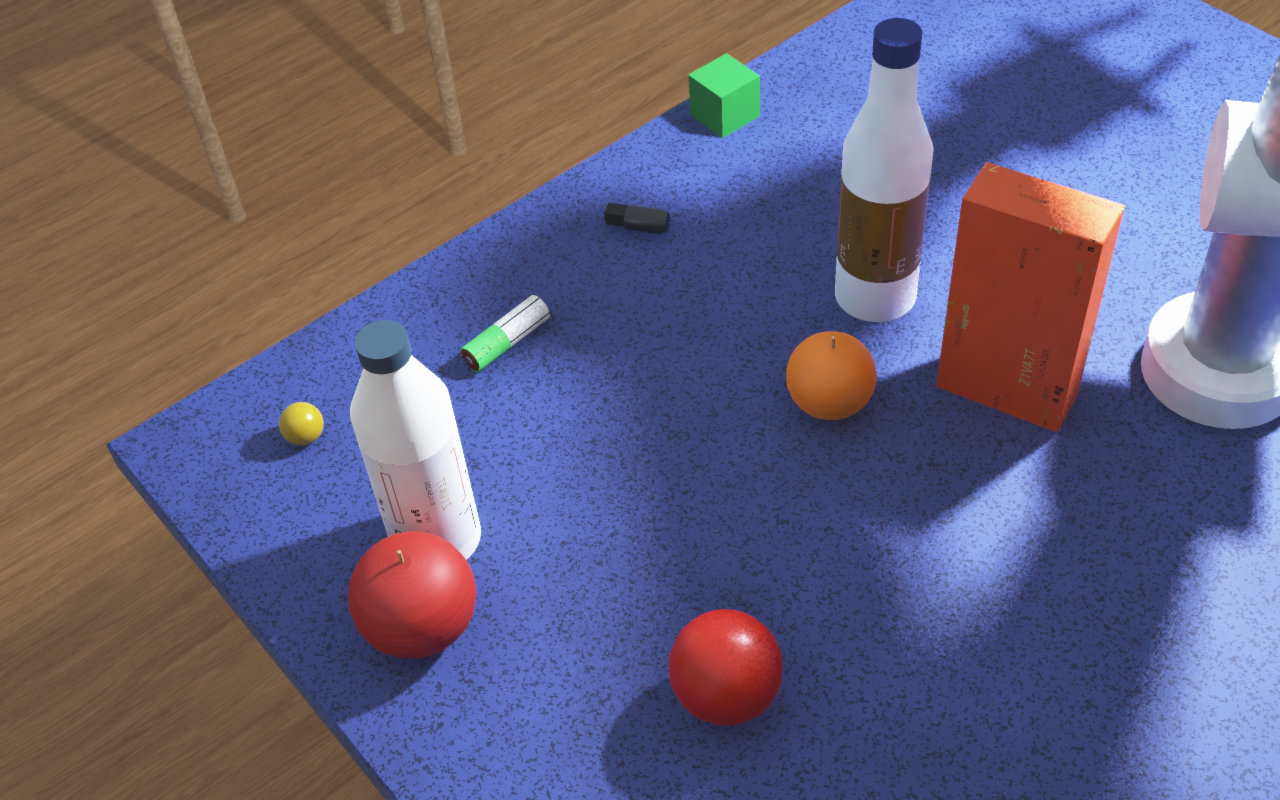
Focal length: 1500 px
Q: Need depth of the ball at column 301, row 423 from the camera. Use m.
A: Somewhere near 1.025m.
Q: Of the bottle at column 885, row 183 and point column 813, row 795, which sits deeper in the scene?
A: Farther: the bottle at column 885, row 183
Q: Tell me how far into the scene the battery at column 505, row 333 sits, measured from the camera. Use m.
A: Looks like 1.080m.
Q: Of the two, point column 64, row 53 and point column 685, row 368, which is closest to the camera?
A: Point column 685, row 368 is closer to the camera.
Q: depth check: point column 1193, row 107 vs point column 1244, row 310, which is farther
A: Point column 1193, row 107, by depth.
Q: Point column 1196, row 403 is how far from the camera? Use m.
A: 0.997m from the camera.
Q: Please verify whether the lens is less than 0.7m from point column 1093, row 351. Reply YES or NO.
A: NO
